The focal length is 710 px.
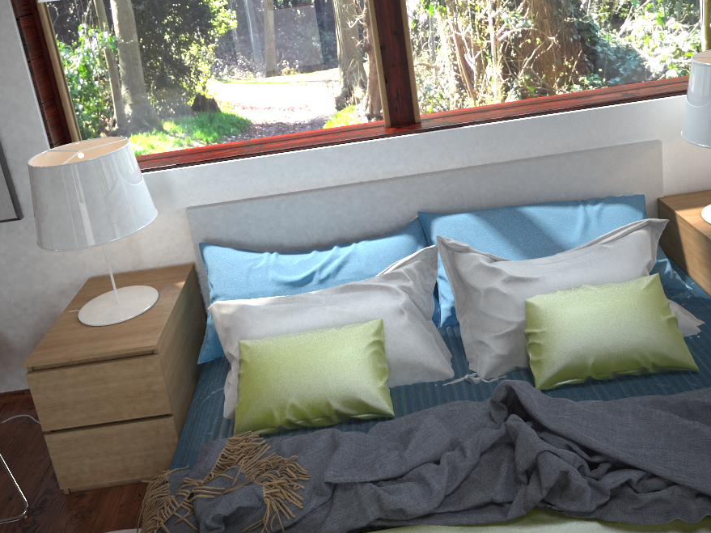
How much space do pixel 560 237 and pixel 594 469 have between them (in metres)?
1.05

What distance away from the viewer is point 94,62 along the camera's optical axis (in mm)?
2584

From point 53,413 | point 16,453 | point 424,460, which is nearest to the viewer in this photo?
point 424,460

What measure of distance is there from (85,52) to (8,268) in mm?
921

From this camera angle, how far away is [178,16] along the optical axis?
2612mm

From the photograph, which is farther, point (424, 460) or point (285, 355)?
point (285, 355)

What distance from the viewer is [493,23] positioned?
2.64 metres

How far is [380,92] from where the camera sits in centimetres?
274

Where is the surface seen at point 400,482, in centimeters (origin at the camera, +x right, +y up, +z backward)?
(11, -50, -178)

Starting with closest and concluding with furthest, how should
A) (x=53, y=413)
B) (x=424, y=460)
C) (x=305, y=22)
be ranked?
(x=424, y=460) → (x=53, y=413) → (x=305, y=22)

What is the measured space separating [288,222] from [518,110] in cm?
101

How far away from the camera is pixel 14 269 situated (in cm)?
290

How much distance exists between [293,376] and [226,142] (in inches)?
43.6

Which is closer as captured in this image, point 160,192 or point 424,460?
point 424,460

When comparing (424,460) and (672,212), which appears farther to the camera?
(672,212)

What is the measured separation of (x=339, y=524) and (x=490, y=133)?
155 cm

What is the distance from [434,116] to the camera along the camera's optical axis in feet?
9.19

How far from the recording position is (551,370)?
213 cm

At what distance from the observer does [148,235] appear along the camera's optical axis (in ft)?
9.33

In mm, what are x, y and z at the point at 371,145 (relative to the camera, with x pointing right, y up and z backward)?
(63, 464, -2704)

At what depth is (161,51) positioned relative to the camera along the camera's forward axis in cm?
267

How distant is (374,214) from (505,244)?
524 mm

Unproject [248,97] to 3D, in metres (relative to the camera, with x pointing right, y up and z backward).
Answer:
(-0.43, 0.67, -2.75)
